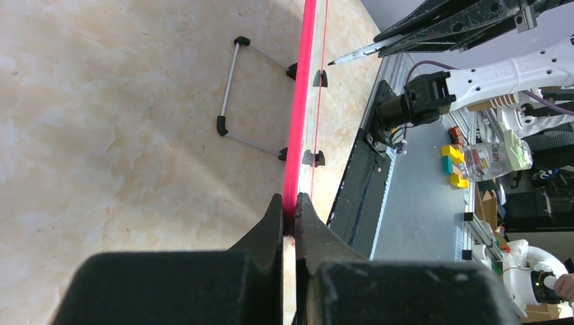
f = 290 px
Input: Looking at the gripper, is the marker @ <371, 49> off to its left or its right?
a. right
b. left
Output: a.
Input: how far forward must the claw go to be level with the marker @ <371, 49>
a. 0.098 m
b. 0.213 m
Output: b.
